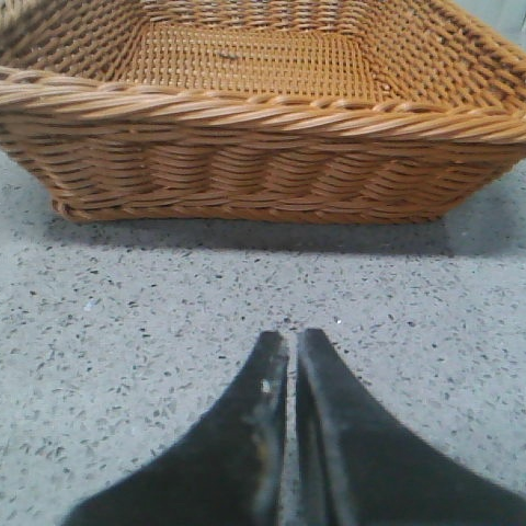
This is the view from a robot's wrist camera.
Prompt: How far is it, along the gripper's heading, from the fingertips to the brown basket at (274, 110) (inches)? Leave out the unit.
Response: 3.1

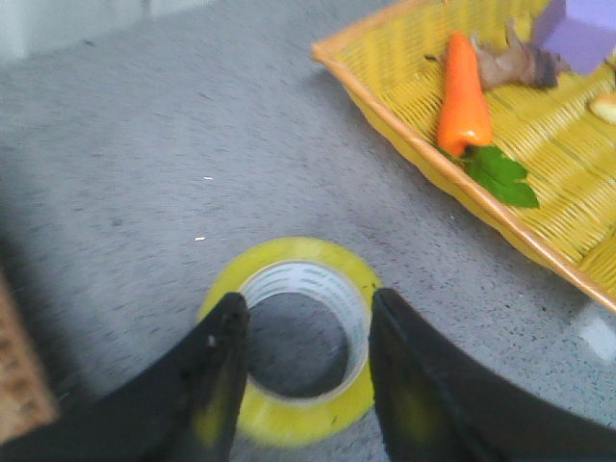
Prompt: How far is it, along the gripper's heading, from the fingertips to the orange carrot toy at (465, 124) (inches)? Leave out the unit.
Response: 10.6

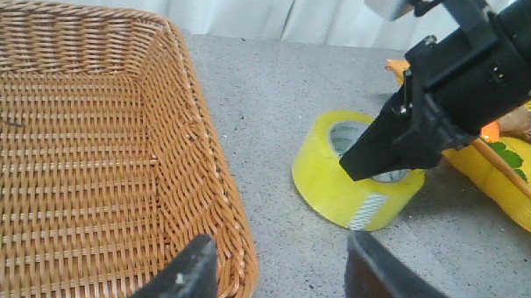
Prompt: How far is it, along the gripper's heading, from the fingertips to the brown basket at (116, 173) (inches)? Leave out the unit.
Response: 8.6

